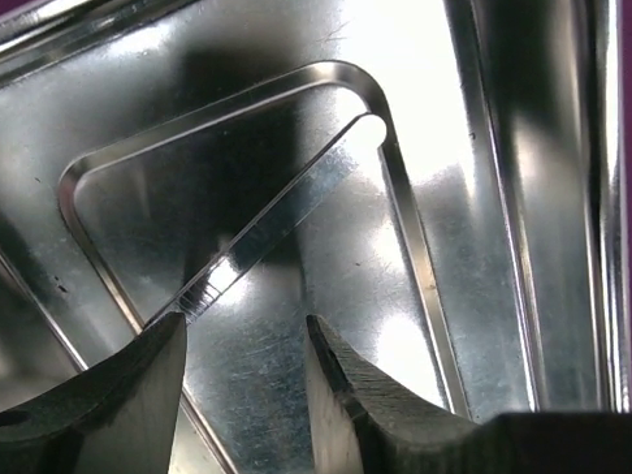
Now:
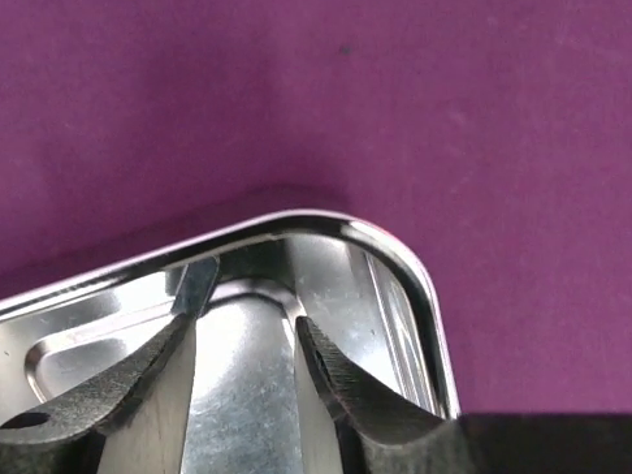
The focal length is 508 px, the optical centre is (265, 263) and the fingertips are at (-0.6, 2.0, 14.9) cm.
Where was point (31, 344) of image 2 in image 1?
[64, 164]
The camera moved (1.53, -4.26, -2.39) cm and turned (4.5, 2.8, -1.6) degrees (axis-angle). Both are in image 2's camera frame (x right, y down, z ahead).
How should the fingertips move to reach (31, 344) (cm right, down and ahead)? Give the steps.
In image 1: (64, 164)
Lens distortion: small
Without the rotation = (64, 164) rotated by (-4.5, -2.8, 1.6) degrees = (40, 197)
Disparity in y = 197 - 344 = -147 px
Pixels from centre = 197 - 263 = -66 px
Depth = (focal length · move down - pixels from centre · move ahead) / disparity = (508 · (-4.26) - (-66) · (-2.39)) / (-147) = (-2164.08 - 157.74) / (-147) = -2321.82 / (-147) = 15.8 cm
Right of the camera = (x - centre x) · depth / focal length = (31 - 265) · 15.8 / 508 = -7.3 cm
Down from the camera = (y - centre y) · depth / focal length = (344 - 263) · 15.8 / 508 = 2.5 cm
From the fingertips = (right, down, depth) - fingertips = (-7.3, 2.5, 15.8) - (-0.6, 2.0, 14.9) = (-6.7, 0.5, 0.9) cm
Is that point where the fingertips would close? no
